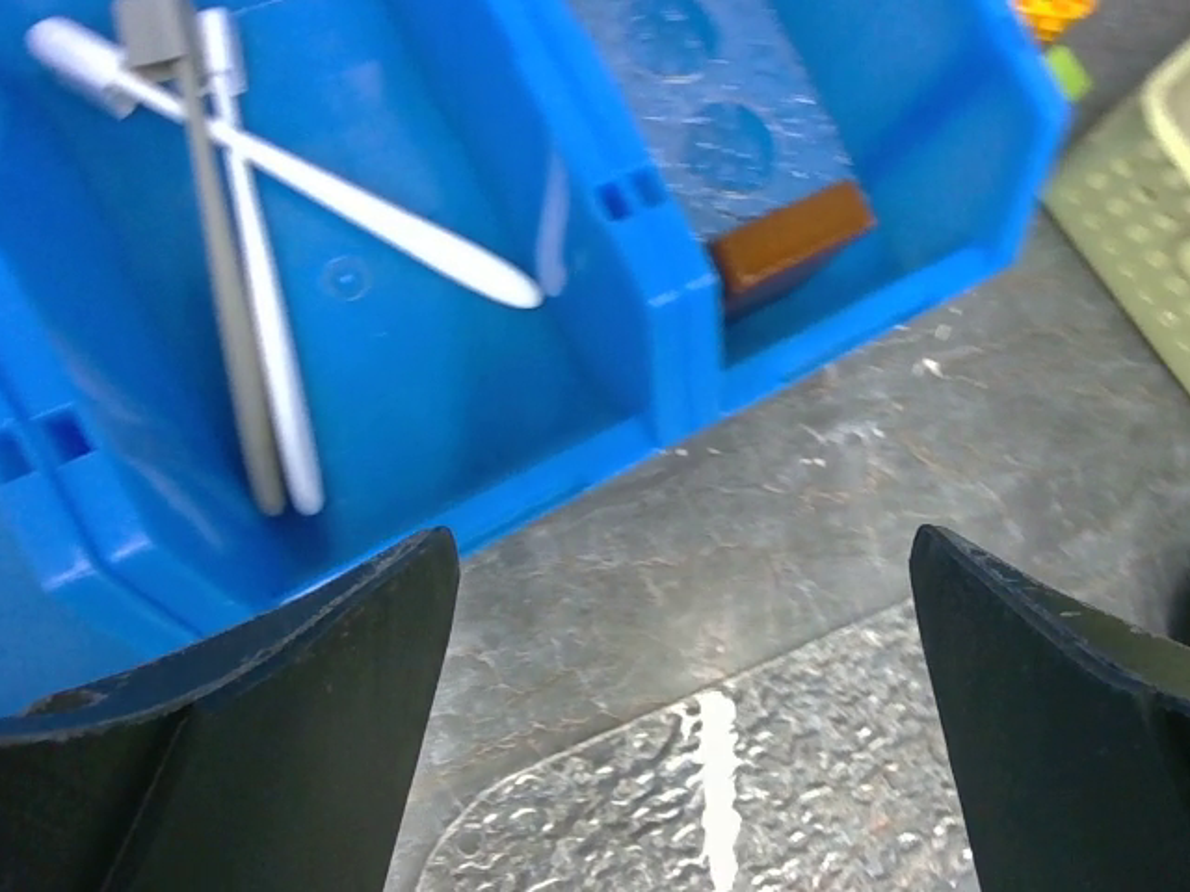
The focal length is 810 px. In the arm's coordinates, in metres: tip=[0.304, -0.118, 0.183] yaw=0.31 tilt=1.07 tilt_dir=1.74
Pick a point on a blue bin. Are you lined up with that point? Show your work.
Blue bin: at (486, 404)
Spot straight below the gripper: (576, 568)
Error right in the image ≈ -0.037 m
Error up in the image ≈ 0.062 m
Image right, in the arm's axes = (cos(yaw), sin(yaw)) = (cos(0.31), sin(0.31)) = (0.952, 0.305)
Image up, in the arm's axes = (-sin(yaw), cos(yaw)) = (-0.305, 0.952)
Move = error right × image right + error up × image up = -0.037 × (0.952, 0.305) + 0.062 × (-0.305, 0.952) = (-0.054, 0.048) m
Target = tip + move = (0.304, -0.118) + (-0.054, 0.048) = (0.250, -0.070) m
Length of the move = √((-0.054)² + 0.048²) = 0.072 m
Lined up (within 0.02 m)? 0.072 ≥ 0.02, so no
